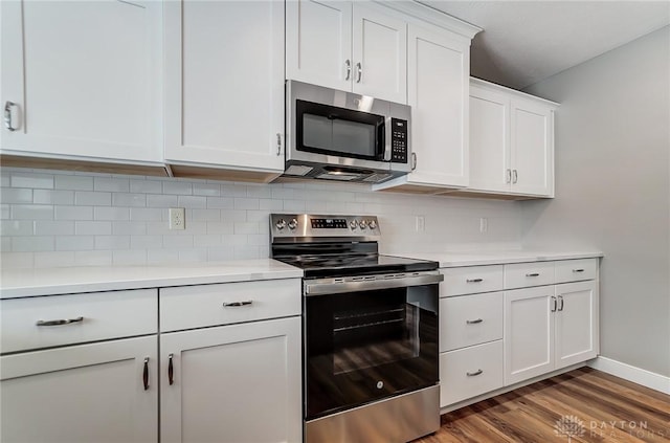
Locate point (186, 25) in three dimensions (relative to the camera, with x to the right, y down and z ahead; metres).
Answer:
(-0.66, -0.87, 1.44)

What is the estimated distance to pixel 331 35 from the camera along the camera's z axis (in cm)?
173

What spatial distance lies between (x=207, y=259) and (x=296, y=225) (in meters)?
0.55

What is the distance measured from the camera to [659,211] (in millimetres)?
2240

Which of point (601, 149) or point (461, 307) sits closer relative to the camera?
point (461, 307)

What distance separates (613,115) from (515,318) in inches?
69.2

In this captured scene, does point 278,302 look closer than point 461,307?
Yes

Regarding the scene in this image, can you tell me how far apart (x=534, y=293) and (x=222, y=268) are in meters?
2.06

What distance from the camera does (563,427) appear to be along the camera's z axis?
1796 millimetres

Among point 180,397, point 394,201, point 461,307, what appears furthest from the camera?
point 394,201

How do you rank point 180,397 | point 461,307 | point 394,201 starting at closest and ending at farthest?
1. point 180,397
2. point 461,307
3. point 394,201

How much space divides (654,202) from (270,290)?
106 inches

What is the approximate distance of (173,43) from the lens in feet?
4.62

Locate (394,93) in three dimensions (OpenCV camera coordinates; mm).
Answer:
(349, -753, 1912)

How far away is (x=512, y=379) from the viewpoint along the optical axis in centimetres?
212

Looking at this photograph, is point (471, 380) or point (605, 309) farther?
point (605, 309)

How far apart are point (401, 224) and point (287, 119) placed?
123 cm

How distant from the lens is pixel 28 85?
47.9 inches

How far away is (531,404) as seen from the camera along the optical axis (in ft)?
6.66

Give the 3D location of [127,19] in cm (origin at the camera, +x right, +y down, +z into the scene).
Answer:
(-87, -84, 136)

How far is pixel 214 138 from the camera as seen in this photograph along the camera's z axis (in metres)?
1.50

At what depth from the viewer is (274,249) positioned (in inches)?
76.7

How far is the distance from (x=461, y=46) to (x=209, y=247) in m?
2.04
